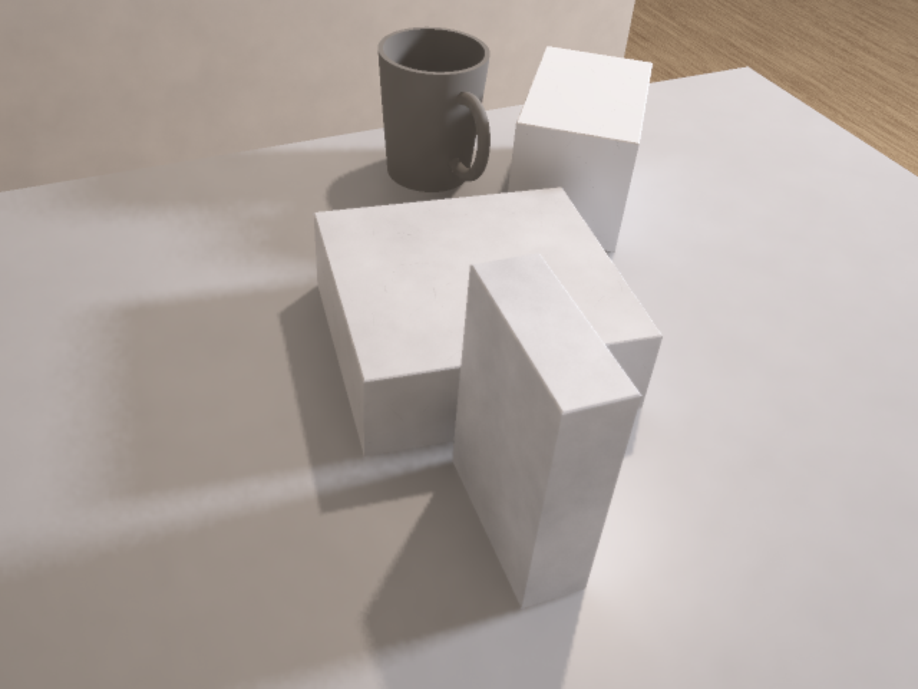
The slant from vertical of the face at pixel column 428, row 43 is 4 degrees.
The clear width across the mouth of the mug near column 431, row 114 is 77 millimetres.
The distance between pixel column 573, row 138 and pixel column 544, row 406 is 307 millimetres.
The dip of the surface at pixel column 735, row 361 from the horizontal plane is 0 degrees.
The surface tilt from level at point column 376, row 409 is 90 degrees.
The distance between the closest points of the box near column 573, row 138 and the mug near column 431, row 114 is 19 millimetres.
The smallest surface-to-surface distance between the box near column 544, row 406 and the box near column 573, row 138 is 213 millimetres.
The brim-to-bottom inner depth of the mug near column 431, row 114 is 95 millimetres.
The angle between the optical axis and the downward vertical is 48 degrees.
